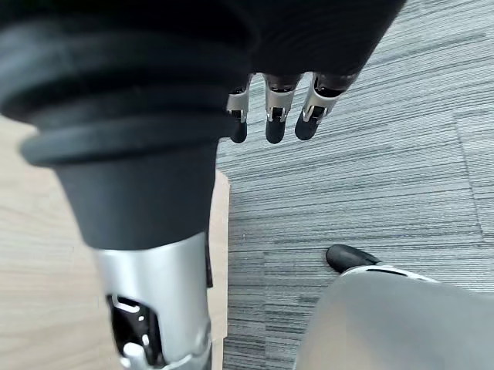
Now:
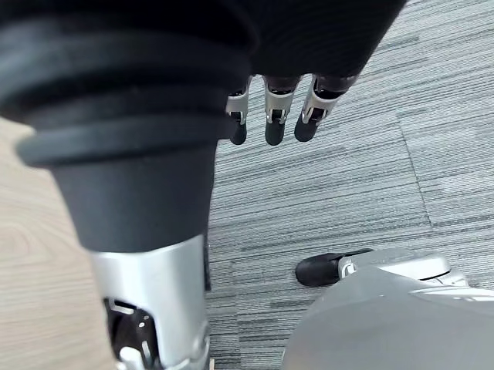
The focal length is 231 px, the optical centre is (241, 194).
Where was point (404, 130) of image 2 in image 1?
[461, 132]
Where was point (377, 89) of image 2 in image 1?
[433, 88]
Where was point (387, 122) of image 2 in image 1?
[442, 123]
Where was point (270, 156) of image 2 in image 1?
[311, 153]
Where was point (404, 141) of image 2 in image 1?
[460, 143]
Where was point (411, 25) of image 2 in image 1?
[476, 21]
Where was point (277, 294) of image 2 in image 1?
[306, 290]
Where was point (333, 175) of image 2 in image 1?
[377, 175]
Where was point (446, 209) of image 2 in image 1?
out of view
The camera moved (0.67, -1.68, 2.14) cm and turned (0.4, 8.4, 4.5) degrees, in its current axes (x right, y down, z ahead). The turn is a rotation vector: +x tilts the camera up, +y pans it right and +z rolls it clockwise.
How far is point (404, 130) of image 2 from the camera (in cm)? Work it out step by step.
In image 1: (461, 132)
Lens distortion: small
Corrected for the turn = (461, 132) rotated by (-0.4, -8.4, -4.5) degrees = (399, 127)
Disparity in x = 399 - 404 = -5 px, too small to triangulate
Estimated depth ≈ 56.2 cm
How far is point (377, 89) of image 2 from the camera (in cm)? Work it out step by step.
In image 1: (433, 88)
Lens distortion: small
Corrected for the turn = (433, 88) rotated by (-0.4, -8.4, -4.5) degrees = (374, 88)
Disparity in x = 374 - 377 = -3 px, too small to triangulate
Estimated depth ≈ 60.8 cm
